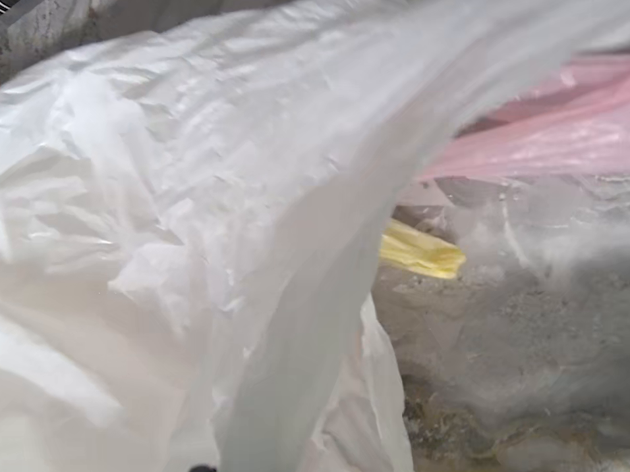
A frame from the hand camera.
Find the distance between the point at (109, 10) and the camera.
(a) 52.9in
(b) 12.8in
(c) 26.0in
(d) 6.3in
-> b
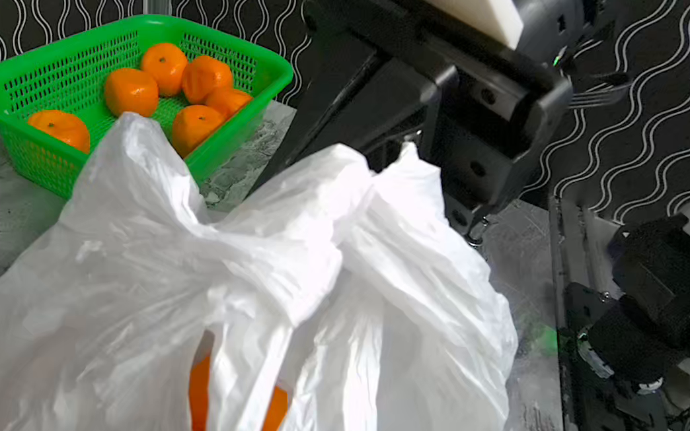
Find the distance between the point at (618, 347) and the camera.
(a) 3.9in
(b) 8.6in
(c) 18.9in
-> c
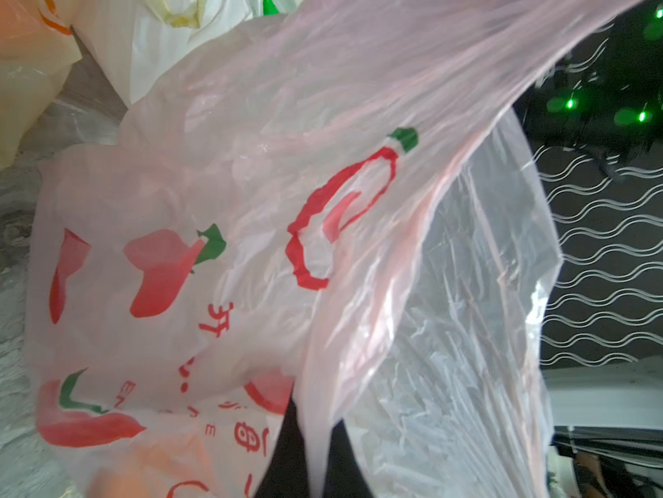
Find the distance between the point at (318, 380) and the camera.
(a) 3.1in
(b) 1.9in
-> a
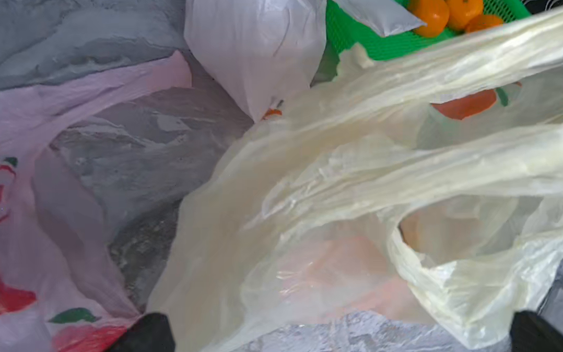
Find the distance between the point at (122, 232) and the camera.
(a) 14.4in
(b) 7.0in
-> a
